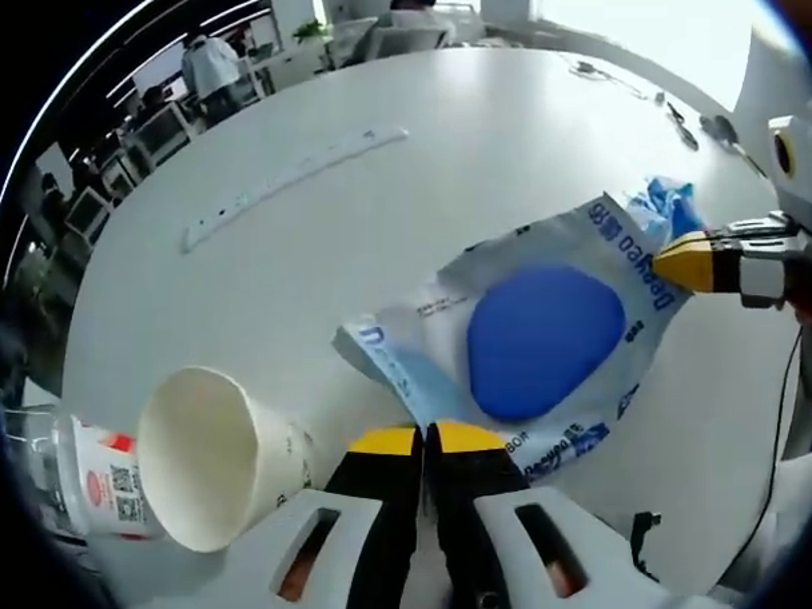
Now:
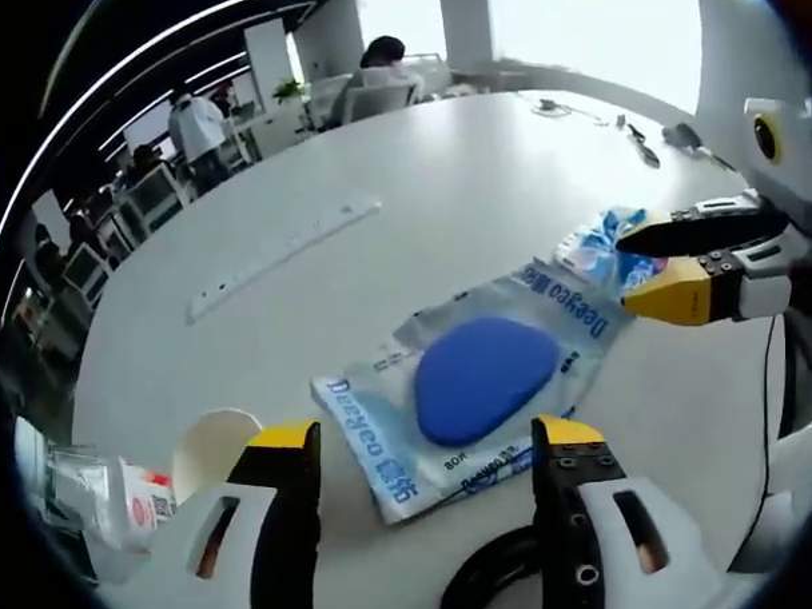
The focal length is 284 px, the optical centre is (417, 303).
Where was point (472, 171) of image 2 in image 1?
[516, 113]
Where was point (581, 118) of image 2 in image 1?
[620, 86]
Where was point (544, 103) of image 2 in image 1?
[582, 65]
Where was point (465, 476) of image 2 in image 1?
[528, 460]
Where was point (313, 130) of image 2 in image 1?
[333, 69]
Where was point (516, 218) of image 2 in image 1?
[568, 165]
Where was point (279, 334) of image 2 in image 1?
[289, 267]
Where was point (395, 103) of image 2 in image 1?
[424, 45]
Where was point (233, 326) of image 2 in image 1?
[233, 258]
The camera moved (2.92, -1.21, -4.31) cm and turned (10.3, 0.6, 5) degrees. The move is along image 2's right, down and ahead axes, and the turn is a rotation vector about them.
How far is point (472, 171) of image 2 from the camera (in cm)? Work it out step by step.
Same point in image 1: (516, 113)
Lens distortion: too large to triangulate
Depth by eye: about 40.8 cm
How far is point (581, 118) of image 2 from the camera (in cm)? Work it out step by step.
Same point in image 1: (620, 86)
Lens distortion: too large to triangulate
Depth by eye: about 67.2 cm
